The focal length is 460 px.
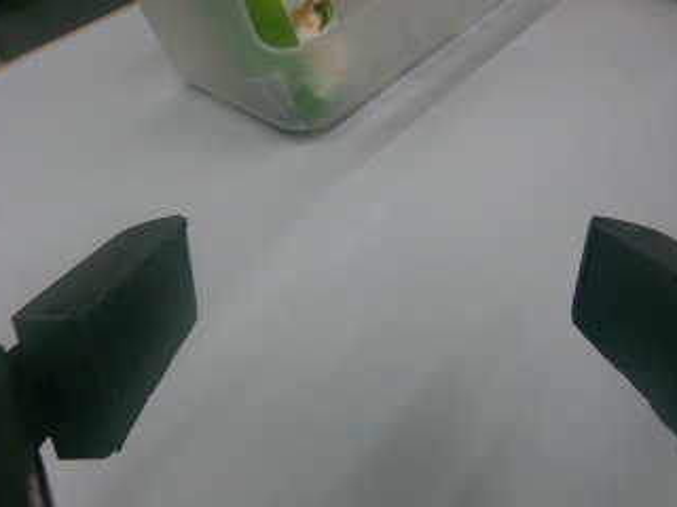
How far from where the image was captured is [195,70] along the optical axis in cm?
25.9

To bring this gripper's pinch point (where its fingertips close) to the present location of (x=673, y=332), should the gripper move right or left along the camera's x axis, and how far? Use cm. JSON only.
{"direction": "right", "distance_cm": 4.6}

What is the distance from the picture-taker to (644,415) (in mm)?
129

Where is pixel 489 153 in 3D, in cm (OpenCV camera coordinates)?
(7.1, -4.7, 21.2)

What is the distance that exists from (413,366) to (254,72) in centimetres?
14.9

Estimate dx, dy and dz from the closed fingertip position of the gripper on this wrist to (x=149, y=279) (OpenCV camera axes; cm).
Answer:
(-4.2, 0.9, -2.5)

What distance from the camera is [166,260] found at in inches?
3.47

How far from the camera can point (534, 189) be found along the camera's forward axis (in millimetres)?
193

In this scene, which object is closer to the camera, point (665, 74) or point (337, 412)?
point (337, 412)

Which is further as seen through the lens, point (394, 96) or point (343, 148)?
point (394, 96)

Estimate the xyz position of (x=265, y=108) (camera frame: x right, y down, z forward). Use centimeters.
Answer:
(-3.6, -7.3, 23.2)

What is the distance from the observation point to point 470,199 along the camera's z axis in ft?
0.639

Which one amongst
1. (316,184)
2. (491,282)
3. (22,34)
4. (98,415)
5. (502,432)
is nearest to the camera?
(98,415)

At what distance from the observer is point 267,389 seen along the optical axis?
0.154 meters

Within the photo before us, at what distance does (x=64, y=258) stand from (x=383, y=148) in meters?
0.156

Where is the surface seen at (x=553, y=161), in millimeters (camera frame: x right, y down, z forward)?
(96, -41, 202)

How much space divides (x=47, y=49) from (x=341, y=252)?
0.336 m

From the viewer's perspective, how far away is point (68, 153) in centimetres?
26.8

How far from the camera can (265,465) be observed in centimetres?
13.8

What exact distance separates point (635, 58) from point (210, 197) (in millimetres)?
239

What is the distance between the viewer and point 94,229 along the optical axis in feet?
0.723

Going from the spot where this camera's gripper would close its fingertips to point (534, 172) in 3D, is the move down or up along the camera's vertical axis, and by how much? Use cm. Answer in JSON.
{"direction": "up", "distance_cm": 3.2}

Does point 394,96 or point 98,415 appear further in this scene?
point 394,96

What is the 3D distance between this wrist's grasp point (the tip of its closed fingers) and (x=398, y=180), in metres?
0.108

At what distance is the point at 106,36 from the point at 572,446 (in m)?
0.415

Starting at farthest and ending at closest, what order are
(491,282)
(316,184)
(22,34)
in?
(22,34) → (316,184) → (491,282)

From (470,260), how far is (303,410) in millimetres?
83
